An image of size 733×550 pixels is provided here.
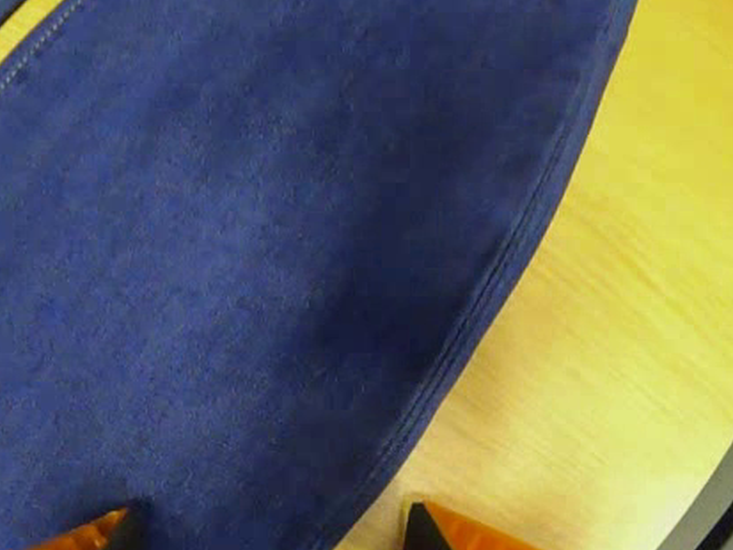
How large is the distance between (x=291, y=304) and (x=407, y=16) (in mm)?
112

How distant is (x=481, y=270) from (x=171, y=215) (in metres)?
0.087

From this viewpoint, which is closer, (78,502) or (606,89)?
(78,502)

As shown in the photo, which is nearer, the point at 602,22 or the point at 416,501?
the point at 416,501

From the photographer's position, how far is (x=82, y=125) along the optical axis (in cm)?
15.5

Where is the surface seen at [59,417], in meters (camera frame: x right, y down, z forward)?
(-0.084, 0.045, 0.135)

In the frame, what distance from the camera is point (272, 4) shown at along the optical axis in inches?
6.56

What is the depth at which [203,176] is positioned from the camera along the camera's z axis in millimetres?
153

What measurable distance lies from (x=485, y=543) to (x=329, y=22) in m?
0.173

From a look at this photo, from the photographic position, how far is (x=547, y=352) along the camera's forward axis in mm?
148

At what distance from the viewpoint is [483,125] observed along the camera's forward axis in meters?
0.160

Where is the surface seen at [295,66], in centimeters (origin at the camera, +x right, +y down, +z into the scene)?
(-2.0, -7.2, 16.2)

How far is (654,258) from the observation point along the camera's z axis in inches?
6.12

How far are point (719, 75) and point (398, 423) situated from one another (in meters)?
0.187

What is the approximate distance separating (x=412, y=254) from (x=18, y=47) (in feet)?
0.528

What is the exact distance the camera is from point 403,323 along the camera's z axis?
147mm

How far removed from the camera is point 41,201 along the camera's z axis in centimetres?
14.9

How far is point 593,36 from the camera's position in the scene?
0.559 ft

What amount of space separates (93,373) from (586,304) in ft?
0.452

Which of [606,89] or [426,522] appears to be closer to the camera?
[426,522]

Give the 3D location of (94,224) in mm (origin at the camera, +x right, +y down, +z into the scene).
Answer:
(-77, -17, 148)
